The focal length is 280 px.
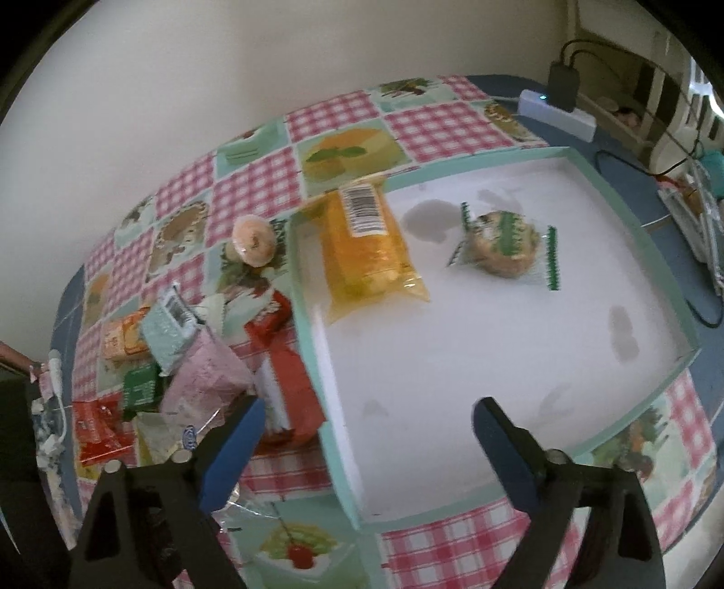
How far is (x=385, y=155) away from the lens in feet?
0.868

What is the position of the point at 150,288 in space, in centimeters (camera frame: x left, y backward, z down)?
(27.5, -27.4, -3.9)

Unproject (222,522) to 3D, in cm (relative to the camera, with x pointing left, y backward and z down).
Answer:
(11.5, -15.6, 16.2)

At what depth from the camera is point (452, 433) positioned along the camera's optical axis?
0.154m

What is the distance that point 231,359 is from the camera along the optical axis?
176 mm

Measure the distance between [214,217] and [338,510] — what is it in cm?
33.1

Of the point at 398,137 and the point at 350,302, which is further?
the point at 398,137

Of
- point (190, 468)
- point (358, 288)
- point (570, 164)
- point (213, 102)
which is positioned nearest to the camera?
point (190, 468)

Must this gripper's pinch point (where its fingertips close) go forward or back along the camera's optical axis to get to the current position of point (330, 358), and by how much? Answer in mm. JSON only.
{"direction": "forward", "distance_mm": 59}

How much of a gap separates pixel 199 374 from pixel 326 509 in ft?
0.407

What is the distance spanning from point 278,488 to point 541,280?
0.794 ft

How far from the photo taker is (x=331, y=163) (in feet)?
0.908

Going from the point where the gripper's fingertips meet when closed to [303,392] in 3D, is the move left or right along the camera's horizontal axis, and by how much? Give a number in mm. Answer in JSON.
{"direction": "left", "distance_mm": 33}

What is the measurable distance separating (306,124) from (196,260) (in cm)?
23.4

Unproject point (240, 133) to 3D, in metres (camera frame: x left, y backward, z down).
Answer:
(0.207, -0.344, -0.303)

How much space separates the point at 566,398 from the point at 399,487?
122mm

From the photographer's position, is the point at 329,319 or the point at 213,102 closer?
the point at 329,319

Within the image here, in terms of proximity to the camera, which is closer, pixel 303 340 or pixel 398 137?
pixel 303 340

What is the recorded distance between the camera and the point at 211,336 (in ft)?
0.589

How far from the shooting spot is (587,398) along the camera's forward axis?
138 mm

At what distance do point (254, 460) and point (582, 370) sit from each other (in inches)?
9.50

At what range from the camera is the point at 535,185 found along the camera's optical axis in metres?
0.209

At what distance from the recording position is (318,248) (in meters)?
0.222

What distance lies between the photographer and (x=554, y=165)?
207 mm

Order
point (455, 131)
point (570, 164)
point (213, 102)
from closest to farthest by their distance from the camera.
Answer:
point (570, 164), point (455, 131), point (213, 102)

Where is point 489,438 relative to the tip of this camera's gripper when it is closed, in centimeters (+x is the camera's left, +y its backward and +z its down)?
(-4.3, 4.3, 0.6)

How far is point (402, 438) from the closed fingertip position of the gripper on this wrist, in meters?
0.052
